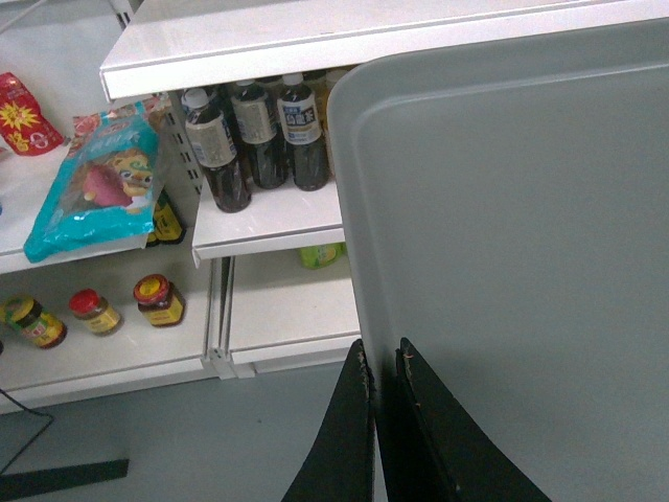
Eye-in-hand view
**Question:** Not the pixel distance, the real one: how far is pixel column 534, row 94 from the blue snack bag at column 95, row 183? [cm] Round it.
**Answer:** 72 centimetres or so.

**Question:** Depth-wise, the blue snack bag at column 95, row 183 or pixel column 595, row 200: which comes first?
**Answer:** Pixel column 595, row 200 sits closer.

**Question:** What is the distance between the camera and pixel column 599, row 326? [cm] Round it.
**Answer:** Roughly 11 centimetres.

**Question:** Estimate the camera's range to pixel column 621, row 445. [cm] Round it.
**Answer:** 9 centimetres.

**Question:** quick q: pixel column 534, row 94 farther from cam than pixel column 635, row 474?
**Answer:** yes

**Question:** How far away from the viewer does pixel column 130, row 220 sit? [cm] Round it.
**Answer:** It's roughly 65 centimetres from the lens.

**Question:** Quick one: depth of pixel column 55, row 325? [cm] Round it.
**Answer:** The depth is 93 centimetres.

